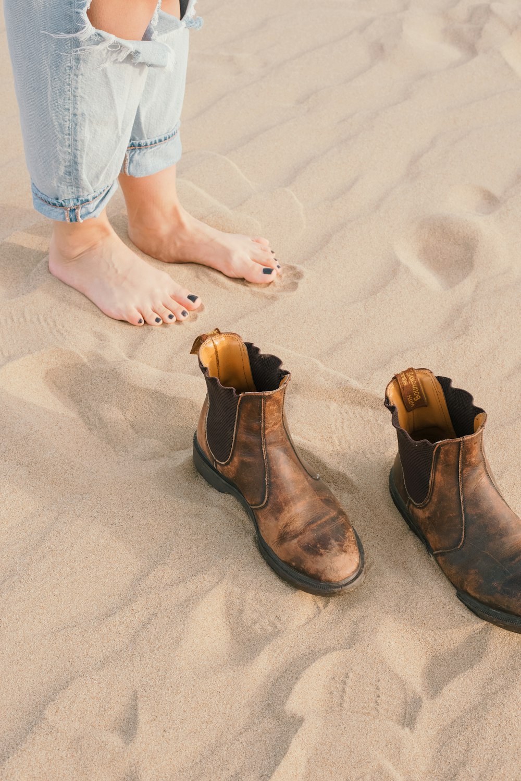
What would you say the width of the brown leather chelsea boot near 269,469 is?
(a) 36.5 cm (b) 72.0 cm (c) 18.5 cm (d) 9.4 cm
(d) 9.4 cm
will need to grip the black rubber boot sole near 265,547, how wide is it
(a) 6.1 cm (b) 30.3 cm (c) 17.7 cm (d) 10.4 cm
(d) 10.4 cm
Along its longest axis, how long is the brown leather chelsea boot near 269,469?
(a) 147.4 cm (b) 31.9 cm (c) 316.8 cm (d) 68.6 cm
(b) 31.9 cm
